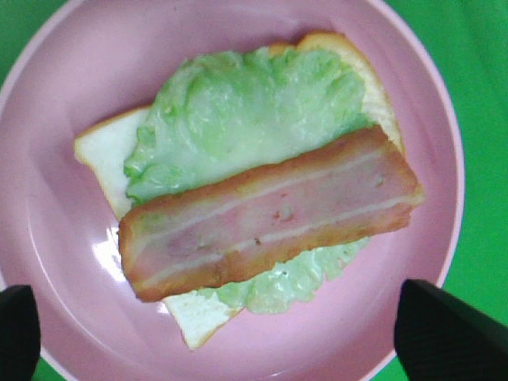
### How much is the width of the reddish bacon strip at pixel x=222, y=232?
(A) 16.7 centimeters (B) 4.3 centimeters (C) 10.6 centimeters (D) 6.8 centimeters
(B)

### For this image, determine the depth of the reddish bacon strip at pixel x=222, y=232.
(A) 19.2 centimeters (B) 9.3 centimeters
(A)

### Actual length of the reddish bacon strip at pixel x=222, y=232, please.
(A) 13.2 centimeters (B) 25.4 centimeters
(A)

